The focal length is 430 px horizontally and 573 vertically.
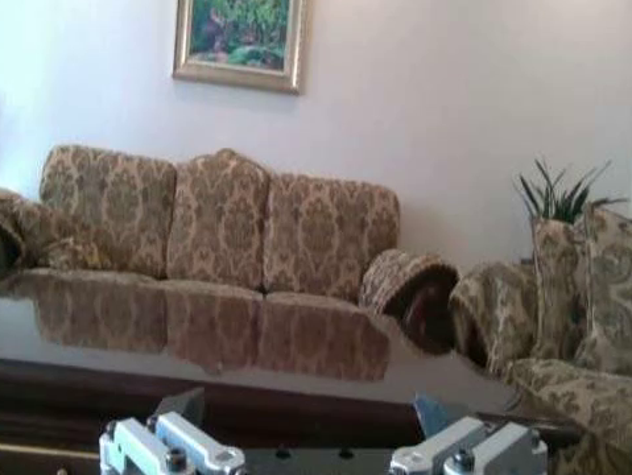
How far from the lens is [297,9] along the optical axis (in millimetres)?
2754

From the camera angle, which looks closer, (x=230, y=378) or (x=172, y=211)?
(x=230, y=378)

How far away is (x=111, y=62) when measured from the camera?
2.66m

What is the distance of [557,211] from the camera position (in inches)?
103.16

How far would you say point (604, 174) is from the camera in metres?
2.95

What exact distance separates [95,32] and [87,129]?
1.528 feet

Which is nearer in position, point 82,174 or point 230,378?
point 230,378

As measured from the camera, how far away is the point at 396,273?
1.88 m

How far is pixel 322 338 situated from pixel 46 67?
255.2cm

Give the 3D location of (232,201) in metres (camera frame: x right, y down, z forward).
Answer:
(-0.476, -0.155, 2.420)

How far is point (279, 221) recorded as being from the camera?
2420mm

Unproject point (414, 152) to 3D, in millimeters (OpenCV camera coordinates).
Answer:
(625, -407, 2827)

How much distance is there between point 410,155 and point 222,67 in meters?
1.27

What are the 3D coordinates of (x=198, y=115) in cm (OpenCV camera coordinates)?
(-75.2, -58.3, 270.8)

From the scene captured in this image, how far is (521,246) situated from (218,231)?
1.92 metres

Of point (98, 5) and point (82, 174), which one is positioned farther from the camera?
point (98, 5)

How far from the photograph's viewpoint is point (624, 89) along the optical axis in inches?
117.25

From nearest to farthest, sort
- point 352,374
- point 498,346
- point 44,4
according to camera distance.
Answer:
point 352,374 → point 498,346 → point 44,4

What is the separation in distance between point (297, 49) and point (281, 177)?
0.68m

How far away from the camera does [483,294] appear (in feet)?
5.35

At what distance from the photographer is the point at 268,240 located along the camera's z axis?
2407 mm

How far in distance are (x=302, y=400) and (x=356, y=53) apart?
7.992 ft

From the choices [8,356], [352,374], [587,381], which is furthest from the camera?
[587,381]
